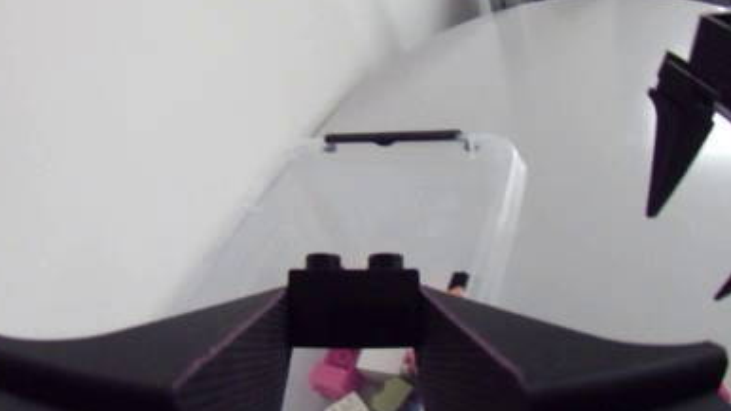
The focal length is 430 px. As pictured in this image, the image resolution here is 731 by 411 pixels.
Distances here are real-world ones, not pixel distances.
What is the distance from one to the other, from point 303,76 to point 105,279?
1.470 feet

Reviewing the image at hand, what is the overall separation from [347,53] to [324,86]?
9.5cm

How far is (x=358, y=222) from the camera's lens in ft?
1.221

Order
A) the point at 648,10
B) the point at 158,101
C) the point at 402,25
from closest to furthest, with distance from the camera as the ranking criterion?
the point at 158,101, the point at 648,10, the point at 402,25

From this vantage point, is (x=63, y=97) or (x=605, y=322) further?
(x=63, y=97)

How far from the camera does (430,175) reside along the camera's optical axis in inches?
11.90

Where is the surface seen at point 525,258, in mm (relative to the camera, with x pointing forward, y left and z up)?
(399, -157, -53)

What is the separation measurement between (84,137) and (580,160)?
0.570m

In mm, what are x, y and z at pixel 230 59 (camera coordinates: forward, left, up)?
(558, 190, 204)

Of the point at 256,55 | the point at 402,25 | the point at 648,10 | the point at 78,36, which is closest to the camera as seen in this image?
the point at 78,36

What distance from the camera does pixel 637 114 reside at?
0.481m

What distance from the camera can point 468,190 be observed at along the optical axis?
29.5 cm

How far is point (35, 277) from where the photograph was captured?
1.178 ft

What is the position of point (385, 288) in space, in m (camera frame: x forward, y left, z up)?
(0.103, -0.005, -0.020)

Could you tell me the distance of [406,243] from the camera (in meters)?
0.368

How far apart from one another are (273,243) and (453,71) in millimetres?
519

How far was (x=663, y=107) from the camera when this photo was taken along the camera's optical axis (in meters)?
0.207

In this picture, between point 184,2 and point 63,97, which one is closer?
point 63,97

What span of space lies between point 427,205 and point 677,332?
247mm

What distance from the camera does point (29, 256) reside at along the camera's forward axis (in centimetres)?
35.3

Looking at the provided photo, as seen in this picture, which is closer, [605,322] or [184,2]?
[605,322]

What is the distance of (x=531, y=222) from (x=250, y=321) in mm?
404

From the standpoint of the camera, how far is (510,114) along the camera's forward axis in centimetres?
57.1
